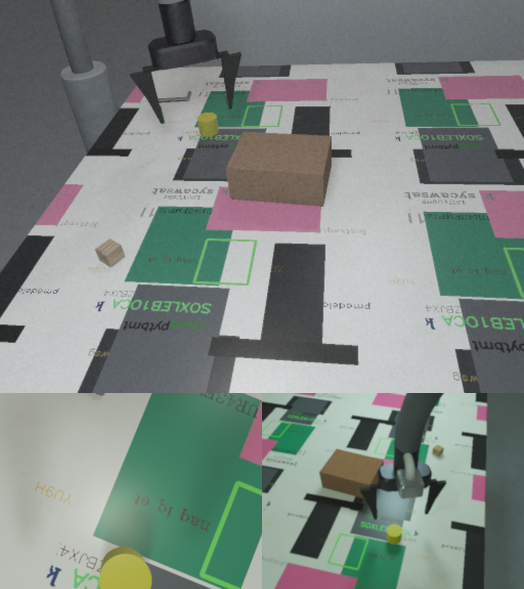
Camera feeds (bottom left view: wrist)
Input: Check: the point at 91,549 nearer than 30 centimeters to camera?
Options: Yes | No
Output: Yes
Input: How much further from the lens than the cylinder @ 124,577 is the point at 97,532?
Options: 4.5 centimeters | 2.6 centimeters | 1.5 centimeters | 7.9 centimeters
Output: 2.6 centimeters
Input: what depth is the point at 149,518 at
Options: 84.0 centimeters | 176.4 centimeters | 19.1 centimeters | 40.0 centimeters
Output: 19.1 centimeters
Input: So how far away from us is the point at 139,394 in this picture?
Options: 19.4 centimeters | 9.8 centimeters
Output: 19.4 centimeters
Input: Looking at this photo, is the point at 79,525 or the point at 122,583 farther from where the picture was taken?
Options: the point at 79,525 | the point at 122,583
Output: the point at 79,525
